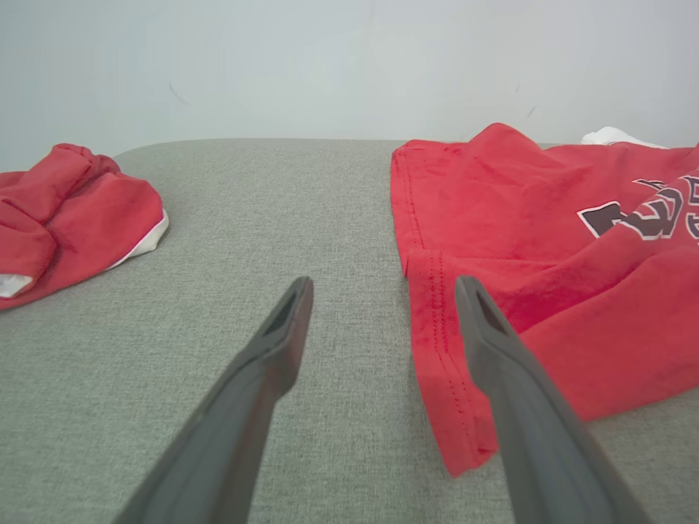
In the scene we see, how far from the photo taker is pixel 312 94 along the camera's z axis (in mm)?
603

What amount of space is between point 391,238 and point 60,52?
0.689 m

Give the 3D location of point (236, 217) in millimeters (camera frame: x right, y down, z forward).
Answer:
(-88, -35, 288)

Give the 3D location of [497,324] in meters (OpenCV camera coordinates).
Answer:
(0.038, 0.016, 0.086)

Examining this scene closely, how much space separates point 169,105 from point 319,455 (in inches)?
26.20

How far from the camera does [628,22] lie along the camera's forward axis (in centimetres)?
49.6

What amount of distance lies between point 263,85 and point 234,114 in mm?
74

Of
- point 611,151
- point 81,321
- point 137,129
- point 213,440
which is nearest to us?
point 213,440

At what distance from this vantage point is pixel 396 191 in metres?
0.298

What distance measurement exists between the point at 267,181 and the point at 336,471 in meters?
0.261

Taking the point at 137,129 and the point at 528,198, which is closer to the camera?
the point at 528,198

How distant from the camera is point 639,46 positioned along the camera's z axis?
50.9 centimetres

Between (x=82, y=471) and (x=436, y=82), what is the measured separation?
0.626 m

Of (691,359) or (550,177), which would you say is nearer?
(691,359)

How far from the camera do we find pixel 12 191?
0.245m

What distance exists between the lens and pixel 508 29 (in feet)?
1.715

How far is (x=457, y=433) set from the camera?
149 mm

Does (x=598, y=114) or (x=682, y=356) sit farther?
(x=598, y=114)

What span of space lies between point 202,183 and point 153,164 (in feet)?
0.341

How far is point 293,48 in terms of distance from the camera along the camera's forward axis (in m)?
0.570

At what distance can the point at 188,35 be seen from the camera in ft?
1.881

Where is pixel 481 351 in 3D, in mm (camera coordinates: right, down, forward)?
(32, 22, 81)

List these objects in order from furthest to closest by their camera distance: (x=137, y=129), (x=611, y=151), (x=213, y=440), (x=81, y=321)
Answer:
1. (x=137, y=129)
2. (x=611, y=151)
3. (x=81, y=321)
4. (x=213, y=440)
